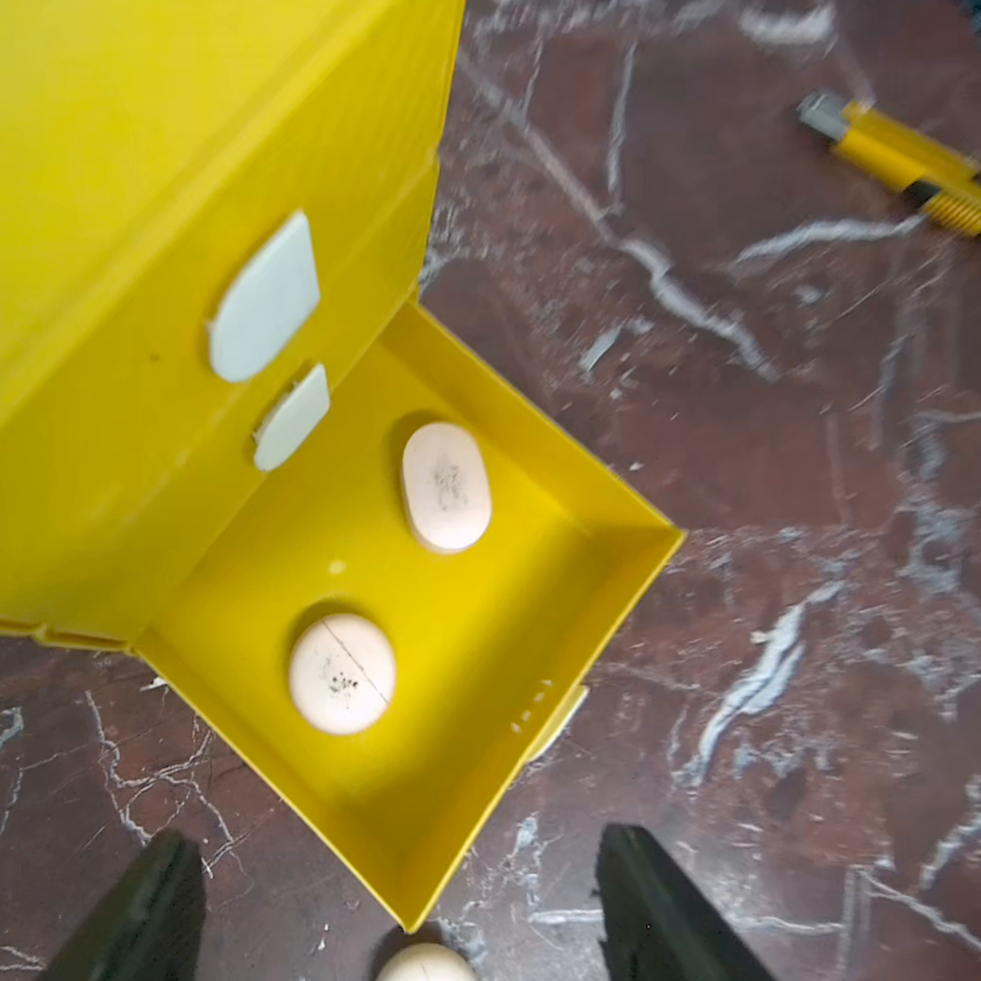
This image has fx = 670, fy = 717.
(1) What's the forward offset of the bottom drawer located at (x=494, y=619) from the fingertips along the tool axis?
[1] 0.301 m
[2] 0.139 m
[3] 0.205 m
[4] 0.095 m
Solution: 3
(2) How far is the bottom drawer located at (x=494, y=619) laterally from where the fingertips are?
[1] right by 0.049 m
[2] left by 0.049 m
Solution: 1
